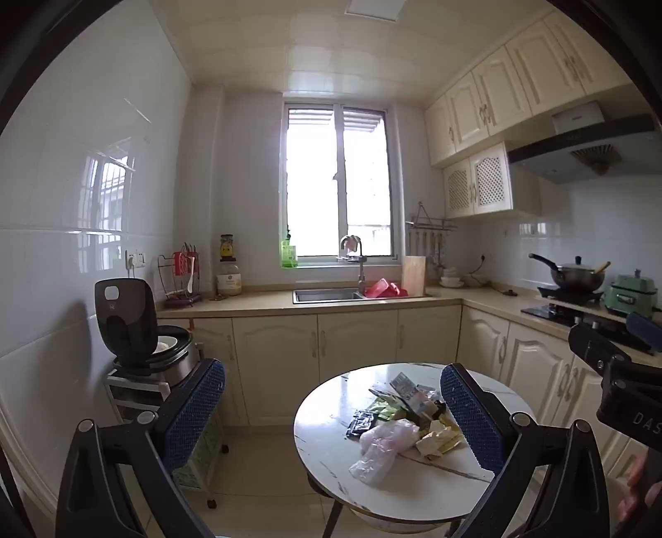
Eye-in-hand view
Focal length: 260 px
Q1. Between the surface at (x=361, y=293) and the surface at (x=340, y=461), which is further from where the shot was taken? Answer in JSON.
A1. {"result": "surface at (x=361, y=293)"}

Q2. Measure how far the surface at (x=361, y=293) and the surface at (x=230, y=352) are from each other. Use centimetres. Answer in JSON.
A2. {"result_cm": 88}

Q3. Depth to the surface at (x=154, y=328), please. Use centimetres. Answer in JSON.
A3. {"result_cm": 67}

Q4. What is the distance between the surface at (x=340, y=461) and the surface at (x=341, y=386), measured point to point (centimetres)? Answer in JSON.
A4. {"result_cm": 28}

